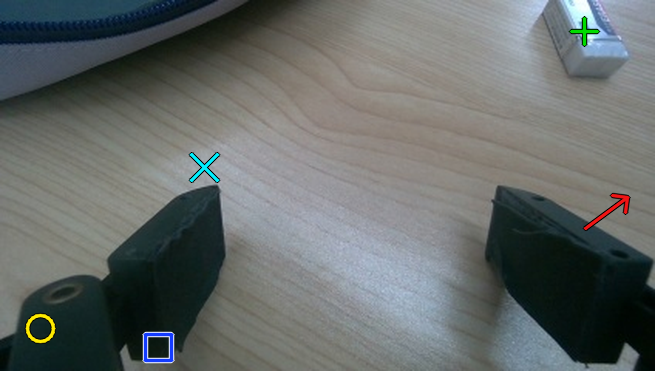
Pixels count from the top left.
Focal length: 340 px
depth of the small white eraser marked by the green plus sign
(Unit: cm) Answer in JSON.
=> {"result_cm": 13.3}
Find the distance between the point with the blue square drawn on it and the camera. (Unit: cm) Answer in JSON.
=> {"result_cm": 6.4}
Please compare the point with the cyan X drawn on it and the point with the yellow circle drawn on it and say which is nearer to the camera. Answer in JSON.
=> {"result": "point with the yellow circle drawn on it"}
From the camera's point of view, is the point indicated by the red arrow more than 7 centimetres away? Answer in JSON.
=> {"result": true}
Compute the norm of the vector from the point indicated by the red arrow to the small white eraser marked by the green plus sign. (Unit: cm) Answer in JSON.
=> {"result_cm": 6.9}
